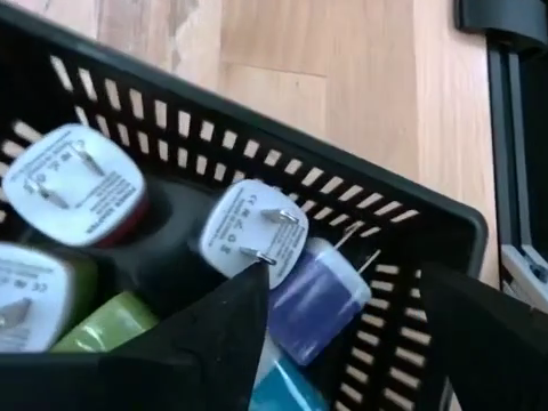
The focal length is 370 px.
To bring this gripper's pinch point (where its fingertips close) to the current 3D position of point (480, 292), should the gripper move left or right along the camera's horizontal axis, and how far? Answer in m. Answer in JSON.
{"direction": "right", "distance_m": 0.025}

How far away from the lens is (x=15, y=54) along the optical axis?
10.7cm

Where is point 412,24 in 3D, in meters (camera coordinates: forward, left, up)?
(0.184, -0.071, 0.093)

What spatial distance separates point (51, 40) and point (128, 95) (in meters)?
0.022

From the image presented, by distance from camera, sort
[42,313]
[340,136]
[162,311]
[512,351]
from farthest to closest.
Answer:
[340,136] > [162,311] > [42,313] > [512,351]

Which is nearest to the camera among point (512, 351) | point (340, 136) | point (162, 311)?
point (512, 351)

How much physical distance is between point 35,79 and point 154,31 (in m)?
0.054

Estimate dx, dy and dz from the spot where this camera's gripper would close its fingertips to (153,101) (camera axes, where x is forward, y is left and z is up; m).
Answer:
(0.005, 0.056, 0.051)

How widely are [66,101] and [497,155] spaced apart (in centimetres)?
19.3

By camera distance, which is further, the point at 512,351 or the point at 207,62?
the point at 207,62

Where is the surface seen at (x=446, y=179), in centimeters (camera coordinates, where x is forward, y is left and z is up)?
(17.6, -8.6, 1.3)

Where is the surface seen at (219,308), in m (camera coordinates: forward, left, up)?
(0.075, 0.011, -0.021)

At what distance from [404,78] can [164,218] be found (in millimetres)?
131

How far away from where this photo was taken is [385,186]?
11.7cm

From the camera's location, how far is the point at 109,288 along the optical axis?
140 mm

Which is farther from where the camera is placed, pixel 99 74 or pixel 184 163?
pixel 184 163

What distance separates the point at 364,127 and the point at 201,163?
0.251 ft

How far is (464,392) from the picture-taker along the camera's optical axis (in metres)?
0.079

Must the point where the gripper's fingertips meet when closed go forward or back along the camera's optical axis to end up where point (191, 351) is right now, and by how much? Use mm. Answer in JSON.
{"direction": "back", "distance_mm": 48}

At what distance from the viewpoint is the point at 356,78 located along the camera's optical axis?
0.173m

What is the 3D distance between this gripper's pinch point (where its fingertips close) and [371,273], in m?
0.057

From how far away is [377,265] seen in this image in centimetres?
15.9

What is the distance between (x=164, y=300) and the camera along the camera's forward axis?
0.473 ft

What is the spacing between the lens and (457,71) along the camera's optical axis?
0.186 metres

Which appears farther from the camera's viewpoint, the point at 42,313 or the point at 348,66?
the point at 348,66

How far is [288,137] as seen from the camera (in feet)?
0.366
